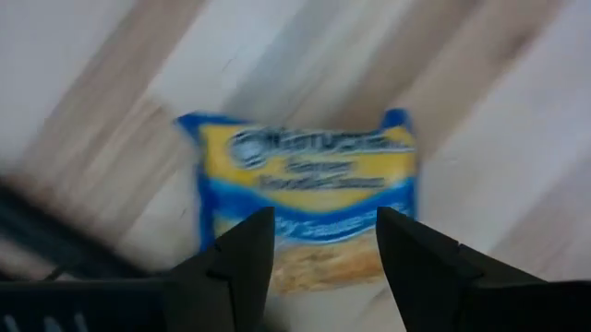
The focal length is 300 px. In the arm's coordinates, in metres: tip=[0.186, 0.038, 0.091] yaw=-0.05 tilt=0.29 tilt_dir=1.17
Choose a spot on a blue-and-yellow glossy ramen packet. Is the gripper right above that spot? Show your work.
Blue-and-yellow glossy ramen packet: at (305, 199)
Going straight down, the gripper lands at: (307, 197)
Error right in the image ≈ -0.001 m
Error up in the image ≈ -0.001 m
Image right, in the arm's axes = (cos(yaw), sin(yaw)) = (cos(-0.05), sin(-0.05)) = (0.999, -0.050)
Image up, in the arm's axes = (-sin(yaw), cos(yaw)) = (0.050, 0.999)
Move = error right * image right + error up * image up = -0.001 * (0.999, -0.050) + (-0.001) * (0.050, 0.999) = (-0.001, -0.001) m
Goal = tip + move = (0.186, 0.038) + (-0.001, -0.001) = (0.185, 0.037) m
Distance to move = sqrt((-0.001)^2 + (-0.001)^2) = 0.001 m
Lined up (within 0.02 m)? 0.001 < 0.02, so yes
